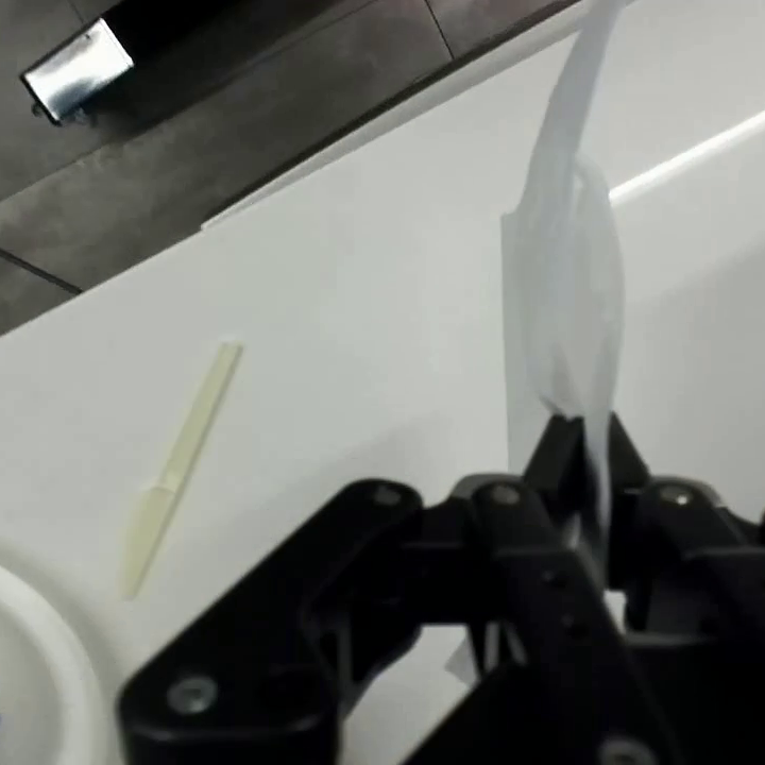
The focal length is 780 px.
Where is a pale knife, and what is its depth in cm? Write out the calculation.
Location: (186, 457)
Edge pixels: (121, 589), (227, 342)
Span in pixels = √((227 - 121)² + (589 - 342)²) = 269 px
Real span ≈ 14.3 cm
Depth = focal length · real span / span in pixels = 780 · 14.3 / 269 = 41.5 cm
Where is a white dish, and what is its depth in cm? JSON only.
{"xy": [47, 628], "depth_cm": 39.2}
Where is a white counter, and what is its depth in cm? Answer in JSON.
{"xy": [369, 319], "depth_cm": 38.6}
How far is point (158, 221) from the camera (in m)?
1.169
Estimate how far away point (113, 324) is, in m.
0.378
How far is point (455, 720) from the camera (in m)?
0.084
